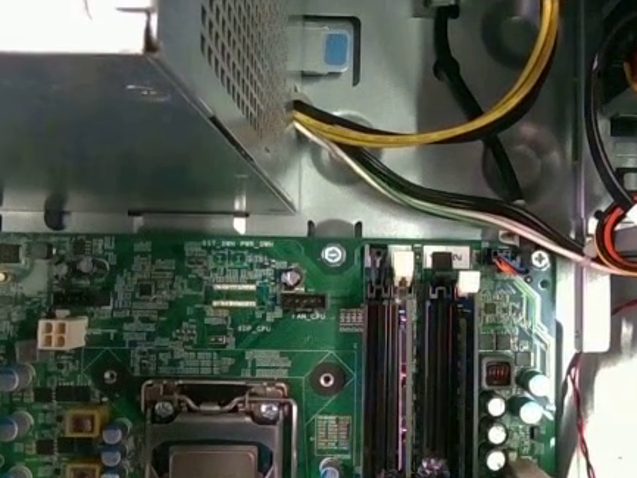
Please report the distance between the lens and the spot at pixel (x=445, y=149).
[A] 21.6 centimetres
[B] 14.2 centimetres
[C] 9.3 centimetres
A
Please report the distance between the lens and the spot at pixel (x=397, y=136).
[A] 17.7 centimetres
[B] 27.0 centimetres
A
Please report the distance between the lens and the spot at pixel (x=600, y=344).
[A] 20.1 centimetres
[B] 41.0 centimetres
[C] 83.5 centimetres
A
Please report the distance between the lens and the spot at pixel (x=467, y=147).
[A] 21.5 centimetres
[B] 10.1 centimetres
A
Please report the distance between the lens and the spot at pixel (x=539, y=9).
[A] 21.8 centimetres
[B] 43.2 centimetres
A
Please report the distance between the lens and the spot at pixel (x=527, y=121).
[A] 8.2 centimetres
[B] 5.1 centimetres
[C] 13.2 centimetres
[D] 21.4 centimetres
D
